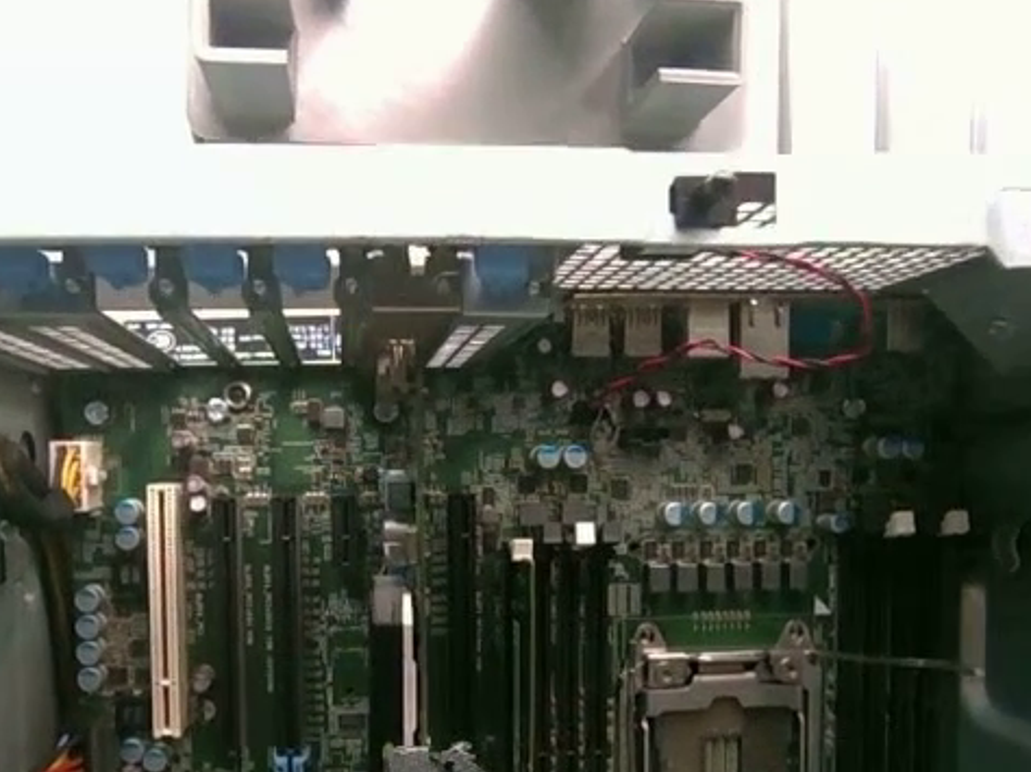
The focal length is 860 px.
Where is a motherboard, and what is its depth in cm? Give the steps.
Position in the image: (551, 568)
Edges: (74, 579), (841, 609)
Span in the image = sqrt((841 - 74)^2 + (609 - 579)^2) = 768 px
Real span: about 27.6 cm
Distance from the camera = focal length * real span / span in the image = 860 * 27.6 / 768 = 30.9 cm
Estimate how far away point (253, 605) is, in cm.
30.0
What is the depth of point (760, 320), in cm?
27.6
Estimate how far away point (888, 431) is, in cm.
31.0
